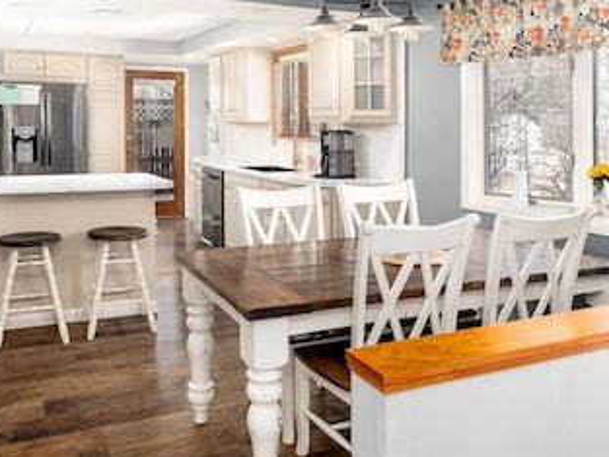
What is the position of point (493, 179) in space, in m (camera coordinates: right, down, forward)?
(1.23, -0.33, 4.23)

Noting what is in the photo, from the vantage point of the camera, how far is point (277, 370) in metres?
2.25

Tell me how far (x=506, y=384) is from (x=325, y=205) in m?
3.67

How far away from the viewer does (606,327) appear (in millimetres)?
1533

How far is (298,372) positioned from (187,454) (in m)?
0.57

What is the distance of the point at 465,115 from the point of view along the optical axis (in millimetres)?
4176

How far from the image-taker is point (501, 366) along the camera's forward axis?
137 cm

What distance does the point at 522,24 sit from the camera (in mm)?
3627

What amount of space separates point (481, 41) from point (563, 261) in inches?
75.3

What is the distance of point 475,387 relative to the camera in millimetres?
1364

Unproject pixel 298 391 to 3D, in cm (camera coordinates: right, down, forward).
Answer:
(-3, 67, 273)

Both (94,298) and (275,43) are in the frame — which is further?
(275,43)

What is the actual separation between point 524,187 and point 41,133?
16.0ft

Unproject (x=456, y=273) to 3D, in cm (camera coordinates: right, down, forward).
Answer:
(53, 15, 231)

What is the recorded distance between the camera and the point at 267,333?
2202 mm

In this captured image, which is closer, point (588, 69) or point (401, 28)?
point (401, 28)

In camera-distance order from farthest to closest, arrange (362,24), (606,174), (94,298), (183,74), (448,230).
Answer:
(183,74) → (94,298) → (606,174) → (362,24) → (448,230)

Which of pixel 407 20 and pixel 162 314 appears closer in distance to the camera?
pixel 407 20

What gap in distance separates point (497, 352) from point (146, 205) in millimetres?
3522

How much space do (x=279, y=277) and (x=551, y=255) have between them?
40.6 inches

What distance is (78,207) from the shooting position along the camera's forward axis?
4.30m

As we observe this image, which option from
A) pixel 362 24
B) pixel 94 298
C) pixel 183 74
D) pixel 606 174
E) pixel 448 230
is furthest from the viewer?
pixel 183 74

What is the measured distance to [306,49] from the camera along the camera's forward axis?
5.92 m
